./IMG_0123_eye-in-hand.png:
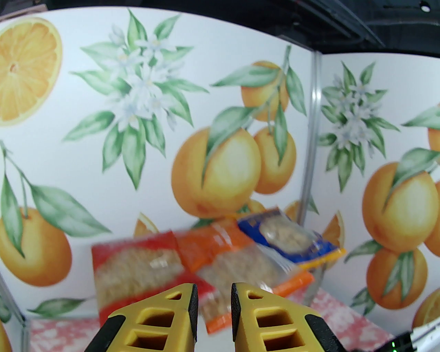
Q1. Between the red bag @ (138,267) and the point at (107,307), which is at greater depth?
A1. red bag @ (138,267)

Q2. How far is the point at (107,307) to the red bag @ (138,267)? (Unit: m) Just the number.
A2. 0.085

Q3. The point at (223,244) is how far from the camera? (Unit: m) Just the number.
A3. 0.407

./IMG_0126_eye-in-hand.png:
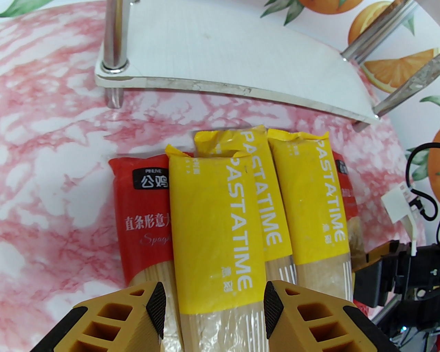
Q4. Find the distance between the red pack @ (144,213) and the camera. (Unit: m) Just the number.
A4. 0.191

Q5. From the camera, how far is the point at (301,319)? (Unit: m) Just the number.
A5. 0.059

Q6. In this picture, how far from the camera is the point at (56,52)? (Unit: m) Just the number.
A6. 0.249

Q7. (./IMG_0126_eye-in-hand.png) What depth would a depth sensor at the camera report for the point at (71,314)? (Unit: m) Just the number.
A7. 0.054

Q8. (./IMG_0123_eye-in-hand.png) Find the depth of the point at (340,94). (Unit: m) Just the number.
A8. 0.716

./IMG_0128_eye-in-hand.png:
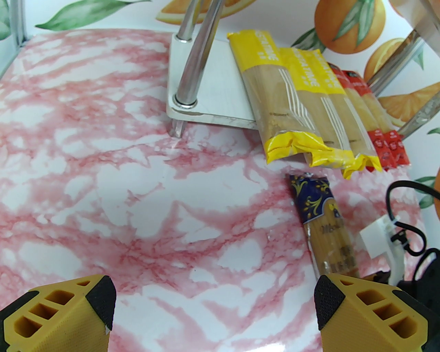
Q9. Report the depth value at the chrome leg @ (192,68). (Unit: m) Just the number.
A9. 0.216

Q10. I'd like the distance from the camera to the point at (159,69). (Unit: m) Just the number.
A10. 0.374

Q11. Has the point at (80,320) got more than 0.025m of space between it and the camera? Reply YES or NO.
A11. YES

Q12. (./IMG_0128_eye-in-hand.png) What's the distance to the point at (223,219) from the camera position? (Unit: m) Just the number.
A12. 0.284

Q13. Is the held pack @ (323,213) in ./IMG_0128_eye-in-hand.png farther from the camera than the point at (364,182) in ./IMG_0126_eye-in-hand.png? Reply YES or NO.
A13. NO

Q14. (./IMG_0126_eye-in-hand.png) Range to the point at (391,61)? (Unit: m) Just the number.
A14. 0.517

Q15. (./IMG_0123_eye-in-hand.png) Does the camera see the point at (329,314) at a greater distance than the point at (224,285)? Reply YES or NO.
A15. YES

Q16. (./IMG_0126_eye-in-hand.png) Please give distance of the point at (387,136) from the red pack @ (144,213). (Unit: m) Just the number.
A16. 0.623

